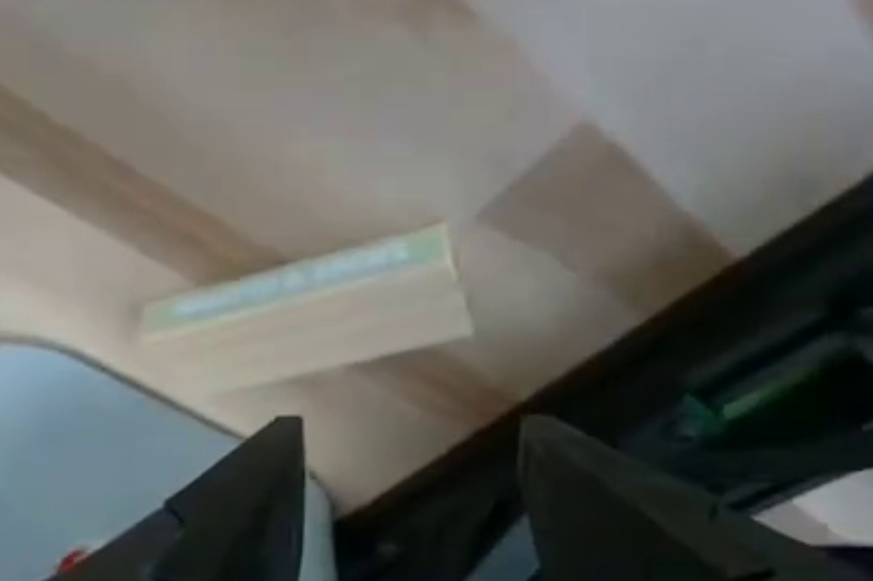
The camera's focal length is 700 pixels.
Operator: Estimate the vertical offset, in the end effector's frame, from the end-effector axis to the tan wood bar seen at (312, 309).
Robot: Up 0.003 m.
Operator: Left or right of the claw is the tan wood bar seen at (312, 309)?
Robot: Left.
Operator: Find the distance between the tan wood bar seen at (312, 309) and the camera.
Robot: About 0.161 m.
